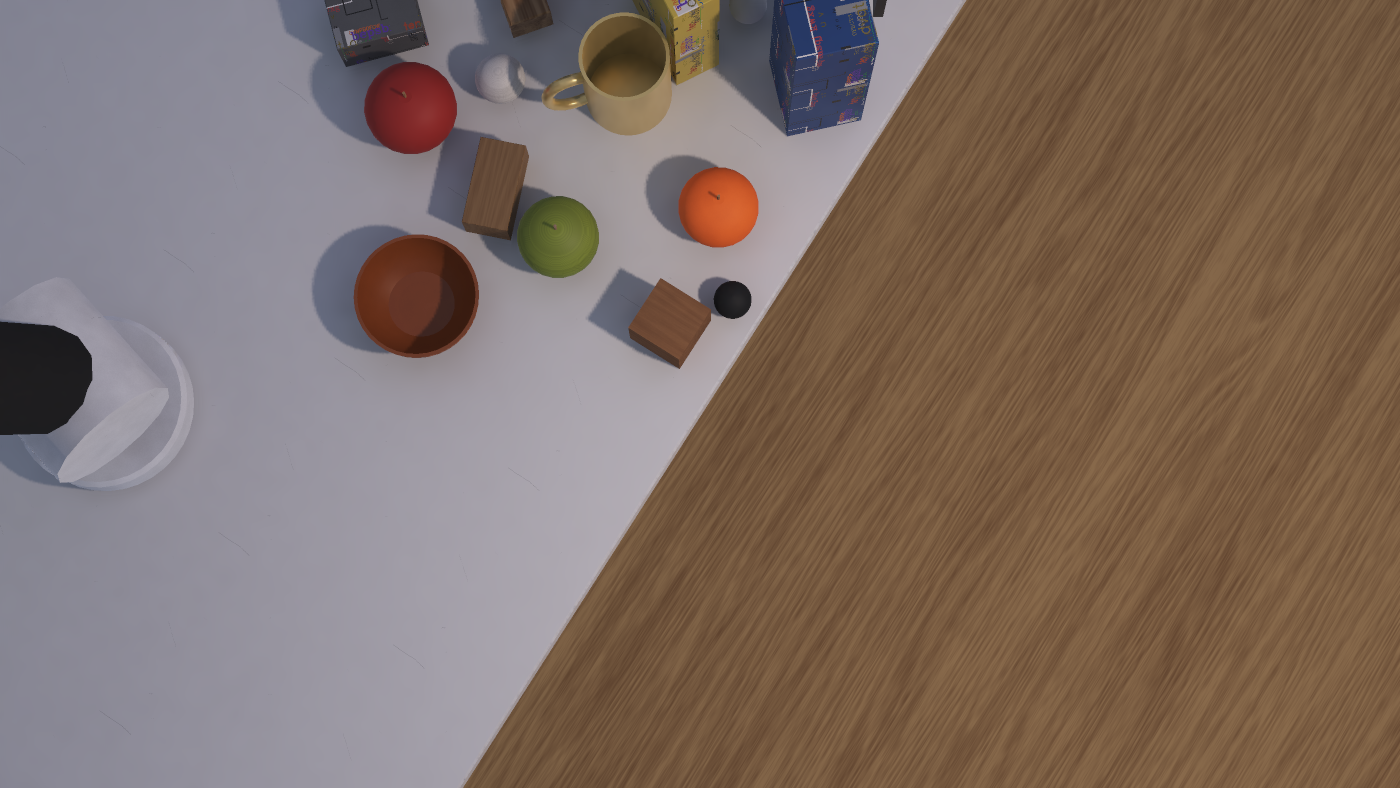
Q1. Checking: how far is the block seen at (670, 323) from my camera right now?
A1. About 6.4 feet.

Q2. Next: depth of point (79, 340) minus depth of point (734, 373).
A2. About -2.9 feet.

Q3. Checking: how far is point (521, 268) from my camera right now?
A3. About 6.6 feet.

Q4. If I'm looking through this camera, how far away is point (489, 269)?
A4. About 6.6 feet.

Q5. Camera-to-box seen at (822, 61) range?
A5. About 6.0 feet.

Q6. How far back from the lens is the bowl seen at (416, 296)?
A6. About 6.6 feet.

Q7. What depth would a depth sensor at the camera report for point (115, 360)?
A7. About 6.0 feet.

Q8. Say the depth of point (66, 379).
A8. About 5.8 feet.

